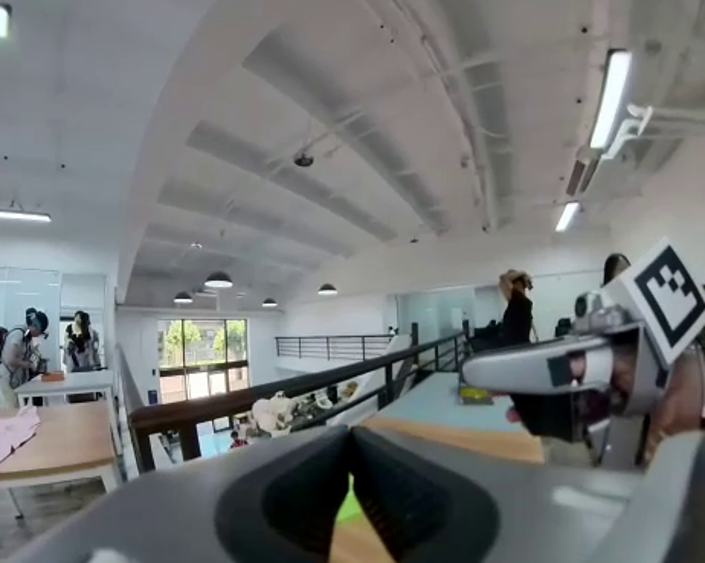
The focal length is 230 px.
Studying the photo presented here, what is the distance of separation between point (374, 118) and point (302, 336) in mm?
6055

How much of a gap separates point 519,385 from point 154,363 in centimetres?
756.2

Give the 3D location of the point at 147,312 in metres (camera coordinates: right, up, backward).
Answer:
(-5.567, -0.677, -4.940)

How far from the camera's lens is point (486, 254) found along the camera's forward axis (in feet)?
16.94

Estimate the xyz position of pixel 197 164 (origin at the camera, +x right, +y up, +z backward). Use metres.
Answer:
(-2.280, 1.827, -2.919)

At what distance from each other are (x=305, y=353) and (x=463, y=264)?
5032mm

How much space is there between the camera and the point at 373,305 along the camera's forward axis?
6.27 meters

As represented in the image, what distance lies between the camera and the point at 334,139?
2.79 metres

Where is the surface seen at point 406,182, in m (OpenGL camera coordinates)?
(0.955, 1.769, -3.948)

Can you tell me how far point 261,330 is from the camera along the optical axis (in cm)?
673.5

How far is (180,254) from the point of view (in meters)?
4.92

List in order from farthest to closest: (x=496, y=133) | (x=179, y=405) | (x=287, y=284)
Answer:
(x=287, y=284), (x=496, y=133), (x=179, y=405)

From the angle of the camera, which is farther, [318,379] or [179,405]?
[318,379]

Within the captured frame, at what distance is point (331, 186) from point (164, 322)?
572.3cm

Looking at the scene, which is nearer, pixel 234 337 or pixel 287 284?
pixel 234 337

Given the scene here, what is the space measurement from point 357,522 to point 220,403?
0.57 metres

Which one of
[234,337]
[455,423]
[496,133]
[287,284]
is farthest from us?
[287,284]

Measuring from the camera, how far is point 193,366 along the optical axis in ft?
18.09

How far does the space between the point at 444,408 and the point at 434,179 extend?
12.296 ft

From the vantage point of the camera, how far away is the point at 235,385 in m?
6.23

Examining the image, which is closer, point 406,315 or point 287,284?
point 406,315

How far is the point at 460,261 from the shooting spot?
543.1cm

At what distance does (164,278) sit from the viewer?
544.0cm
